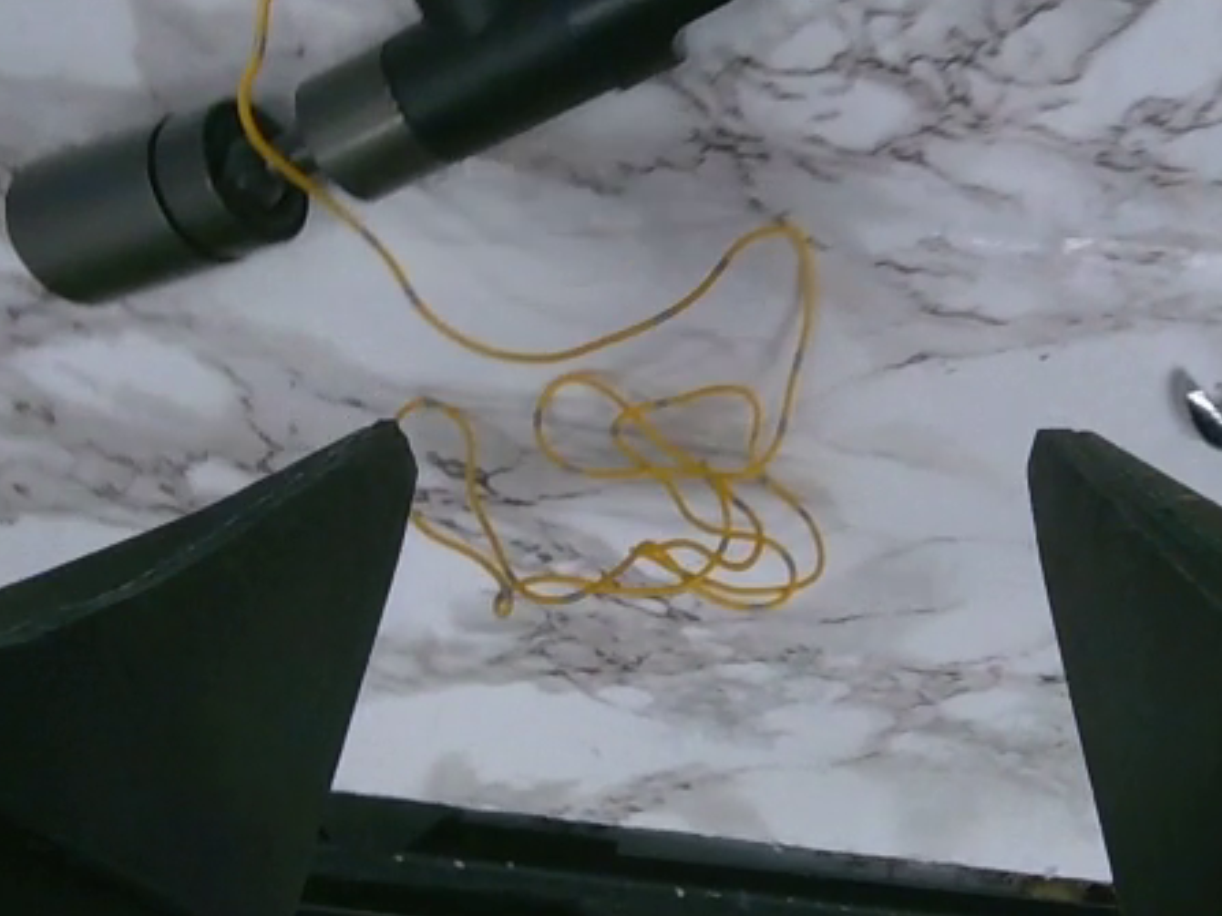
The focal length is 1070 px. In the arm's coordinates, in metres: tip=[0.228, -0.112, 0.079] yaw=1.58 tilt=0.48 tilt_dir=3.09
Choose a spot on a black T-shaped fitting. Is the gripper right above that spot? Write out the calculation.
Black T-shaped fitting: pixel (408, 36)
Spot straight below the gripper: (729, 283)
Error right in the picture ≈ -0.052 m
Error up in the picture ≈ 0.050 m
Picture right, in the arm's axes = (cos(yaw), sin(yaw)) = (cos(1.58), sin(1.58)) = (-0.009, 1.000)
Picture up, in the arm's axes = (-sin(yaw), cos(yaw)) = (-1.000, -0.009)
Move = error right × picture right + error up × picture up = -0.052 × (-0.009, 1.000) + 0.050 × (-1.000, -0.009) = (-0.050, -0.052) m
New position = tip + move = (0.228, -0.112) + (-0.050, -0.052) = (0.178, -0.164) m
Distance to move = √((-0.050)² + (-0.052)²) = 0.072 m
Lined up (within 0.02 m)? 0.072 ≥ 0.02, so no
